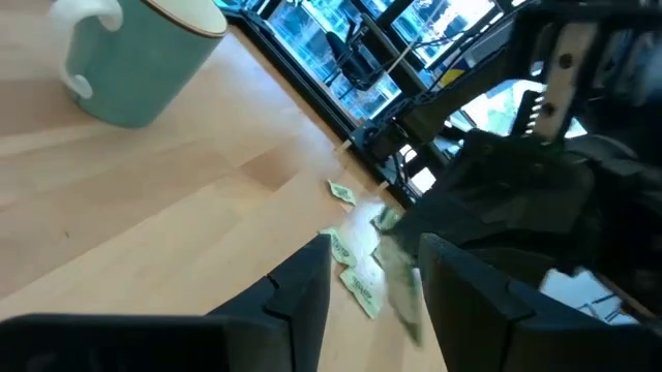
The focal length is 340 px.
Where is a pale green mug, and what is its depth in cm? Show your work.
Location: (136, 58)
Edge pixels: (60, 64), (202, 64)
Span in the image = 202 - 60 = 142 px
Real span ≈ 10.8 cm
Depth = focal length * real span / span in the image = 340 * 10.8 / 142 = 25.9 cm
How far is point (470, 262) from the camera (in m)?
0.080
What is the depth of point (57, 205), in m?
0.216
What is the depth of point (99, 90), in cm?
26.0
